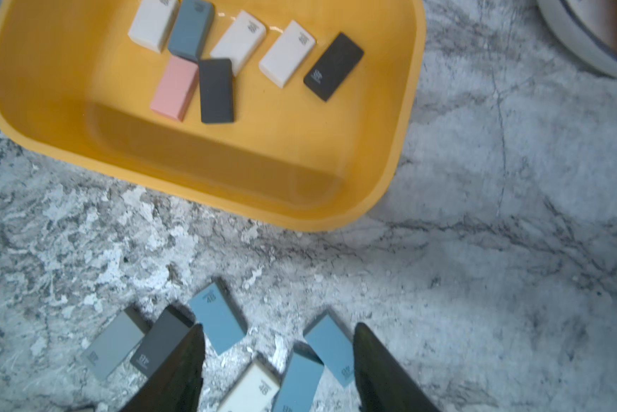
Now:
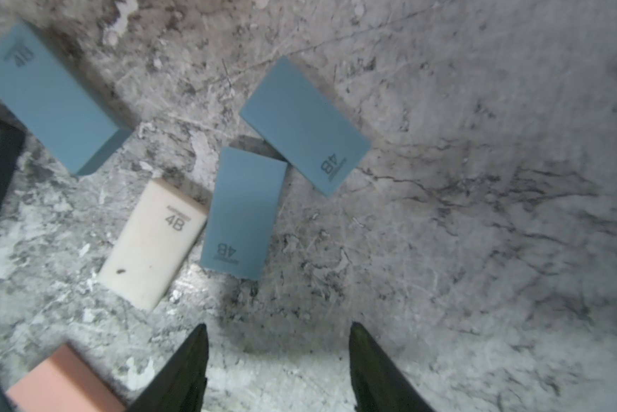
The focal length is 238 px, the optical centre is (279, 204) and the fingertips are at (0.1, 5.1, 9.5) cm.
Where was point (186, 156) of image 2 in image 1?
[270, 347]
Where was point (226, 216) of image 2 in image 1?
[289, 391]
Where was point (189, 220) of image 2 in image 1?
[270, 389]
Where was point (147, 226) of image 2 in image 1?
[248, 390]
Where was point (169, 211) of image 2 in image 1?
[261, 382]
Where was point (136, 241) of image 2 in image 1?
[241, 397]
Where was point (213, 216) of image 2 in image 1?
[282, 390]
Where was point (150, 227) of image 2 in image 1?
[250, 391]
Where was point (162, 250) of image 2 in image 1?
[254, 404]
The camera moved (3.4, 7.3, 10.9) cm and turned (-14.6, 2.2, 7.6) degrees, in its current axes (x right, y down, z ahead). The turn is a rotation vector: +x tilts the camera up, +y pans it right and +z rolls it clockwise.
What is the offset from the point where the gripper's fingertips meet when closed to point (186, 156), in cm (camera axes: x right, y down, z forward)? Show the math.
Match in image 1: (270, 347)
Lens distortion: small, but non-square pixels can throw off triangulation
Depth ~ 9.7 cm
Right of the camera ~ -3.8 cm
Down from the camera ~ -1.8 cm
From the fingertips = (right, down, depth) - fingertips = (-3.8, -1.8, 9.7) - (0.1, 5.1, 9.5) = (-3.9, -6.9, 0.2) cm
Is that point where the fingertips would close? no
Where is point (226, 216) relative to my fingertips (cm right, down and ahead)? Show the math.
Match in image 1: (289, 391)
Lens distortion: small, but non-square pixels can throw off triangulation
Depth ~ 9.1 cm
Right of the camera = (x - centre x) * depth / focal length = (226 - 279) * 9.1 / 238 = -2.0 cm
Down from the camera = (y - centre y) * depth / focal length = (216 - 204) * 9.1 / 238 = 0.5 cm
From the fingertips = (right, down, depth) - fingertips = (-2.0, 0.5, 9.1) - (0.1, 5.1, 9.5) = (-2.1, -4.6, -0.4) cm
Is that point where the fingertips would close? no
